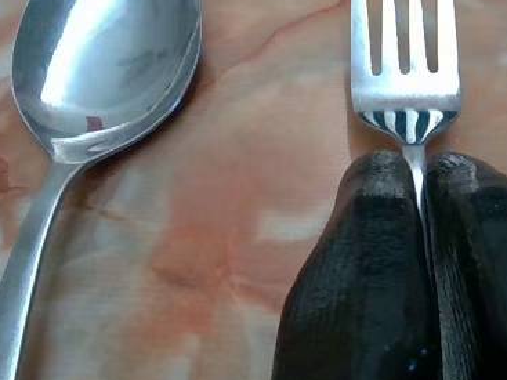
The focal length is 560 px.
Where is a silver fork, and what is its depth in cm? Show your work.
Location: (409, 105)
Edge pixels: (351, 78), (457, 70)
Size in the image = √((457 - 351)² + (78 - 70)²) = 106 px
True size ≈ 2.4 cm
Depth = focal length · true size / size in the image = 560 · 2.4 / 106 = 12.7 cm
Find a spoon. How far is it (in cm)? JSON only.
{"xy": [105, 53], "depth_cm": 13.9}
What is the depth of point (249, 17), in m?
0.141
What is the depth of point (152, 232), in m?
0.108
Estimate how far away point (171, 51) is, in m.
0.136
